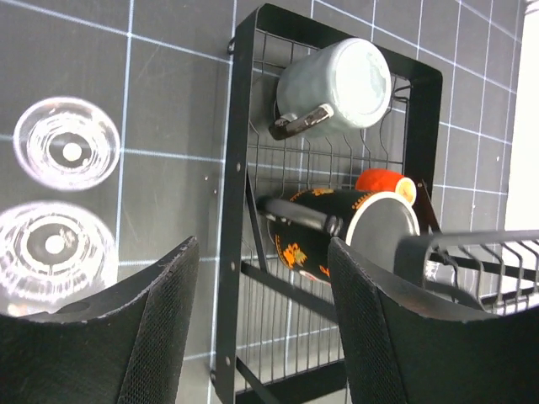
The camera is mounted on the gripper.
- Is the orange cup beyond a 0.1m straight-line reach from the fingertips of the gripper?
= yes
- Would the gripper have to move left to line up with the mug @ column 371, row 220?
= no
